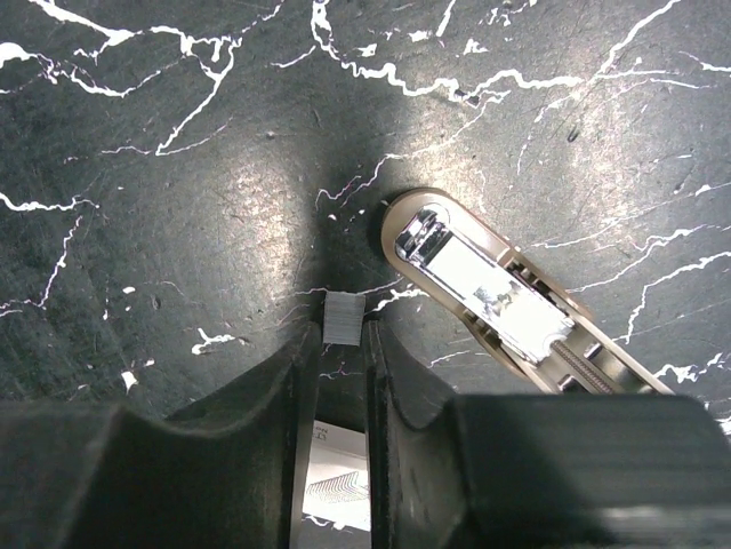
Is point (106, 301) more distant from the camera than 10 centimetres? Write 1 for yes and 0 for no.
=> 1
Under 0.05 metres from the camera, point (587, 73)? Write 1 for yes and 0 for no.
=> 0
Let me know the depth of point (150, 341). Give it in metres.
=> I'd say 0.154 metres.
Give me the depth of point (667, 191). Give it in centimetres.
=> Estimated at 13.7 centimetres.
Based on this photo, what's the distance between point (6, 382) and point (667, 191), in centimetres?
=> Around 23.3 centimetres, point to point.
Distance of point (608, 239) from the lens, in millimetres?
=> It's about 142 millimetres away.
